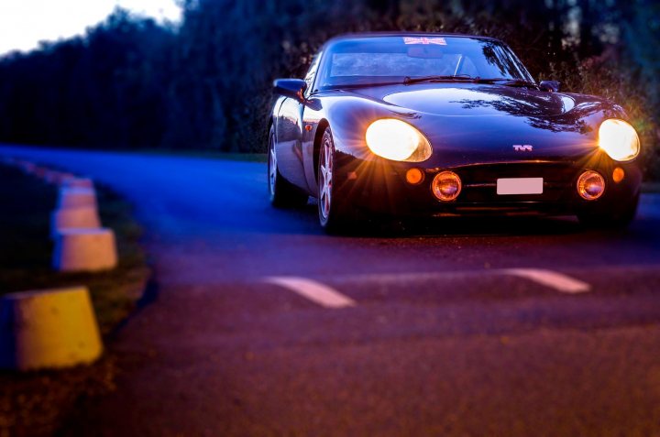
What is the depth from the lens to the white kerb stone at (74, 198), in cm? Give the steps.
Opposite edges: (57, 198), (96, 196)
Physical span parallel to the image plane ≈ 26.0 cm
Apparent span = √((96 - 57)² + (198 - 196)²) = 39 px
Focal length ≈ 1130 px
Depth = focal length × physical span / apparent span = 1130 × 26.0 / 39 = 753.3 cm
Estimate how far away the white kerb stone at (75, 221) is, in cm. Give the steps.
Opposite edges: (50, 222), (98, 214)
Physical span parallel to the image plane ≈ 32.2 cm
Apparent span = √((98 - 50)² + (222 - 214)²) = 49 px
Depth = focal length × physical span / apparent span = 1130 × 32.2 / 49 = 742.6 cm
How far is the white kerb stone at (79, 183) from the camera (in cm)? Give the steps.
Opposite edges: (61, 181), (94, 185)
Physical span parallel to the image plane ≈ 26.4 cm
Apparent span = √((94 - 61)² + (185 - 181)²) = 33 px
Depth = focal length × physical span / apparent span = 1130 × 26.4 / 33 = 904.0 cm
